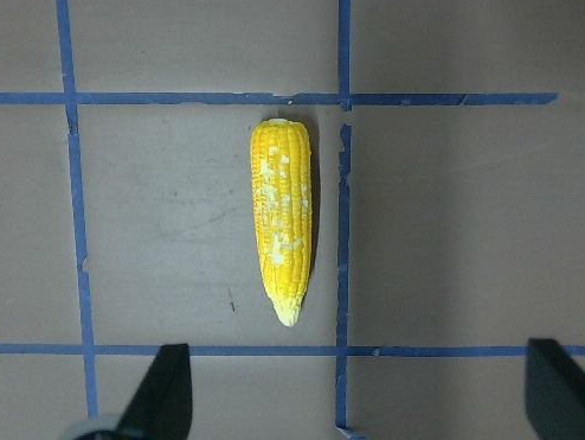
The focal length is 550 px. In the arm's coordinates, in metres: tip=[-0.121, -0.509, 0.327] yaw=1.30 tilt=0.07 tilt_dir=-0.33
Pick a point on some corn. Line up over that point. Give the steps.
Corn: at (280, 148)
Spot straight below the gripper: (326, 155)
Error right in the picture ≈ -0.039 m
Error up in the picture ≈ 0.013 m
Picture right, in the arm's axes = (cos(yaw), sin(yaw)) = (cos(1.30), sin(1.30)) = (0.267, 0.964)
Picture up, in the arm's axes = (-sin(yaw), cos(yaw)) = (-0.964, 0.267)
Move = error right * picture right + error up * picture up = -0.039 * (0.267, 0.964) + 0.013 * (-0.964, 0.267) = (-0.023, -0.034) m
Goal = tip + move = (-0.121, -0.509) + (-0.023, -0.034) = (-0.144, -0.543) m
Length of the move = sqrt((-0.023)^2 + (-0.034)^2) = 0.041 m
Lined up already (within 0.02 m)? 0.041 >= 0.02, so no
